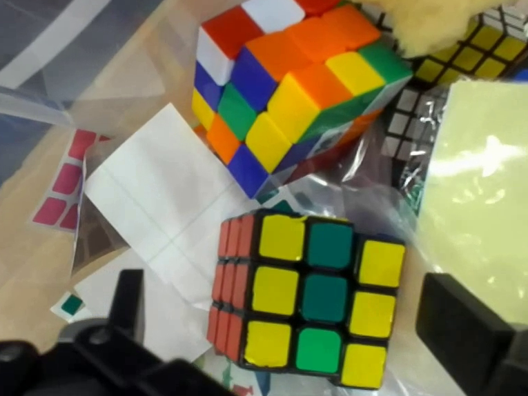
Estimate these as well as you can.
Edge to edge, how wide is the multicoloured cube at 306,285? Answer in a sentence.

The multicoloured cube at 306,285 is roughly 7 cm across.

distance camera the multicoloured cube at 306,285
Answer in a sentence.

The picture puts the multicoloured cube at 306,285 at a depth of 17 cm.

